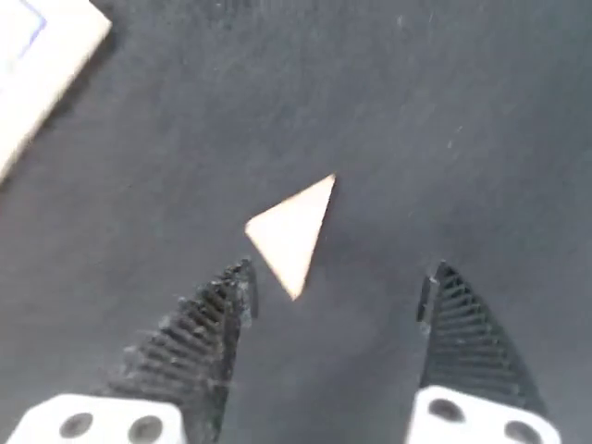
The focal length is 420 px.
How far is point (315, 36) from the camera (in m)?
0.137
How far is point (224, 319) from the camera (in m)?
0.101
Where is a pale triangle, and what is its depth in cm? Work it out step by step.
Location: (291, 233)
Endpoints: (252, 219), (317, 238)
Size in pixels = sqrt((317 - 252)^2 + (238 - 219)^2) = 68 px
True size ≈ 2.7 cm
Distance from the camera = focal length * true size / size in pixels = 420 * 2.7 / 68 = 16.7 cm
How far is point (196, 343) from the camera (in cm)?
9.3
